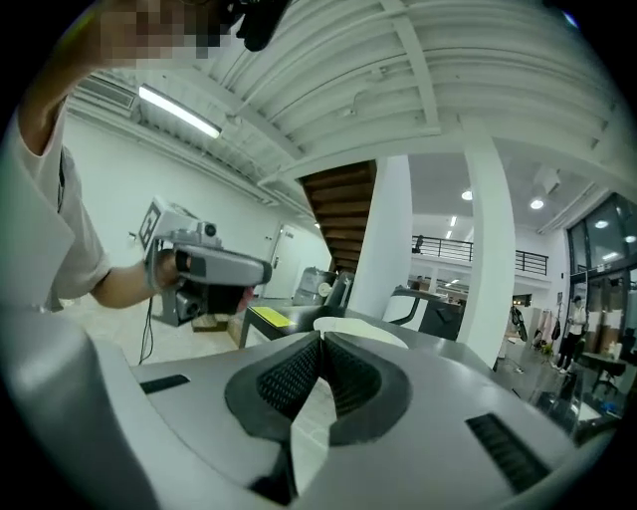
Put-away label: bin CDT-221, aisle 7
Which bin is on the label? Bin CDT-221
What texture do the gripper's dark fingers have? A fine grid-like texture
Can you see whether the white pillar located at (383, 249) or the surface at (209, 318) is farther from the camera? the surface at (209, 318)
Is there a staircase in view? Yes, the underside of a brown staircase is visible.
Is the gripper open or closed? Closed or nearly closed, with the tips meeting
